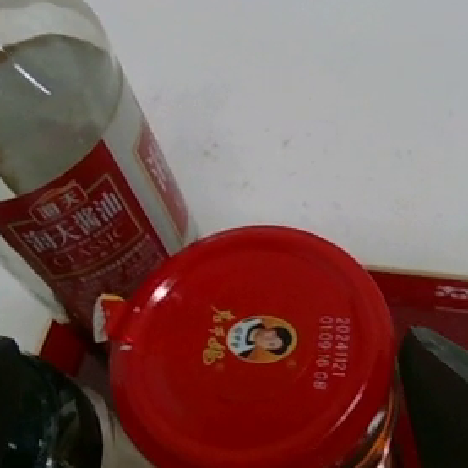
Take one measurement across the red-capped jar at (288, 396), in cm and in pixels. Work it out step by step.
Physical size ~ 6.1 cm
Endpoints: (116, 410), (391, 389)
Apparent size = sqrt((391 - 116)**2 + (410 - 389)**2) = 276 px
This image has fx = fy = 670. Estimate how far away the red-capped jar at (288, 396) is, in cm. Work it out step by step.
Distance = focal length * physical size / apparent size = 670 * 6.1 / 276 = 14.8 cm
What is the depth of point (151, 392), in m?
0.149
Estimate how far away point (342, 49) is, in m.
0.388
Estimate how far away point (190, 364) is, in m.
0.150
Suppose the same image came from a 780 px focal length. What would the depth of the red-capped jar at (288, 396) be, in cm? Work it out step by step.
Distance = focal length * physical size / apparent size = 780 * 6.1 / 276 = 17.2 cm
